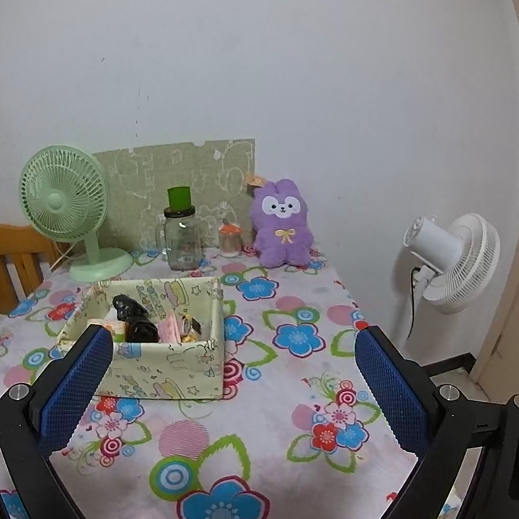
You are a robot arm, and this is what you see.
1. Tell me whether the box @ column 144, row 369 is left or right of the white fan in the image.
left
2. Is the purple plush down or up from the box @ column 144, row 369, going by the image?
up
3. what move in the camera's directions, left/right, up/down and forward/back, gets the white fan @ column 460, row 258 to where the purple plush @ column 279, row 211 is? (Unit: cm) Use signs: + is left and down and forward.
+48, -11, +8
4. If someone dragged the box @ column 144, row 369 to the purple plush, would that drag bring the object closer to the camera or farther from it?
farther
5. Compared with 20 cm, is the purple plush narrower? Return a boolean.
true
